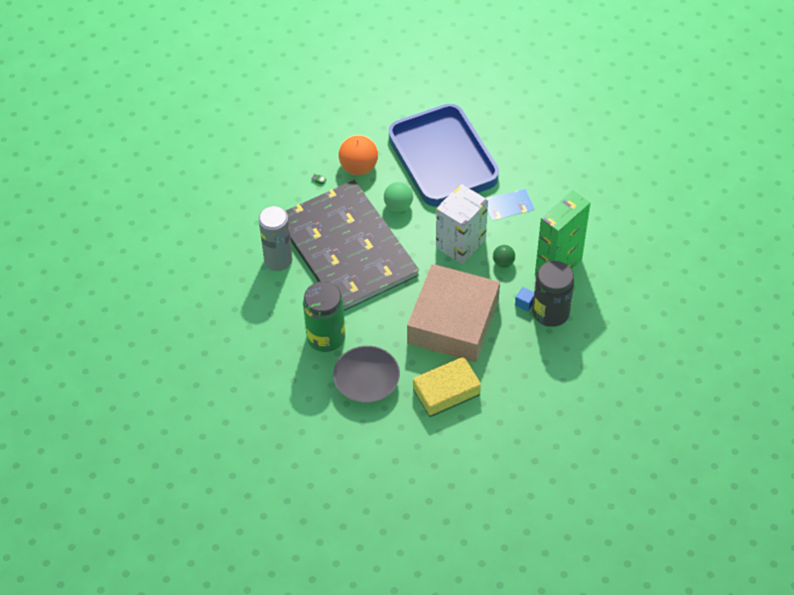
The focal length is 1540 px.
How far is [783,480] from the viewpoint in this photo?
259.6cm

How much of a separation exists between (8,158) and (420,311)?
903 millimetres

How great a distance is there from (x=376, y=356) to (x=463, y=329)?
0.163 metres

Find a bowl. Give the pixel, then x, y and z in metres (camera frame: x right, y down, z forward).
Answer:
[366, 374], at (-0.053, 0.136, 2.720)

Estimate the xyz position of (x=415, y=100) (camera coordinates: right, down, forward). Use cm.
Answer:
(3.7, -39.5, 309.5)

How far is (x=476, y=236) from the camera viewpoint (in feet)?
9.333

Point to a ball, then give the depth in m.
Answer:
(398, 196), 2.889 m

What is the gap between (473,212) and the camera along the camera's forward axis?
109.43 inches

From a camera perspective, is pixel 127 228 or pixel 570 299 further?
pixel 127 228

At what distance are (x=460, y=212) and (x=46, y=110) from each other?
901 mm

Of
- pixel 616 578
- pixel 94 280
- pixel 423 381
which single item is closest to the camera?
pixel 616 578

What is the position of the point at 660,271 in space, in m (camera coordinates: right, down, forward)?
(0.486, -0.049, 2.847)

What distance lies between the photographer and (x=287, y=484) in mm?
2602

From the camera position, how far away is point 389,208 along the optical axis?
9.558 ft

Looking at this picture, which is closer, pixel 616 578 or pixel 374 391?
pixel 616 578

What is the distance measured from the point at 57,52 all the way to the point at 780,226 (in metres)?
1.497

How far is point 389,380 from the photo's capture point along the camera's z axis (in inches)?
106.61

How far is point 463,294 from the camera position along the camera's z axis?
9.024 ft

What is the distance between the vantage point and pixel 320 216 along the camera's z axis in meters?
2.907
